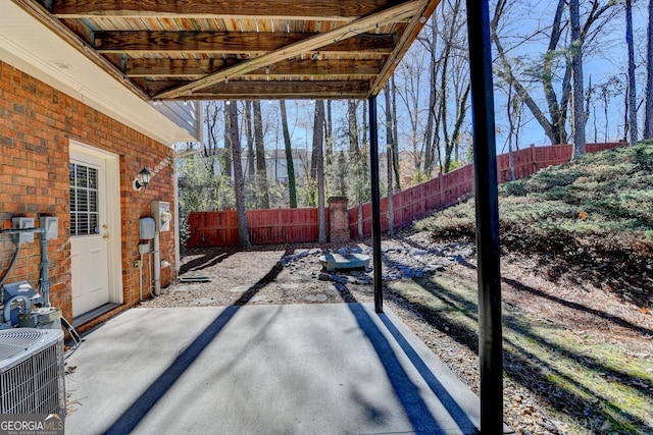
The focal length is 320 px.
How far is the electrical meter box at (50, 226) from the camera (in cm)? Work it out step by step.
Edge pixels: (49, 215), (49, 240)
Physical span ≈ 21.6 cm
Apparent span = 240 − 215 = 25 px
Distance = focal length × physical span ÷ apparent span = 320 × 21.6 ÷ 25 = 276.5 cm
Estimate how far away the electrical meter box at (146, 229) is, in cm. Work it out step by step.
Edge pixels: (147, 216), (147, 240)
Physical span ≈ 32.8 cm
Apparent span = 240 − 216 = 24 px
Distance = focal length × physical span ÷ apparent span = 320 × 32.8 ÷ 24 = 437.3 cm
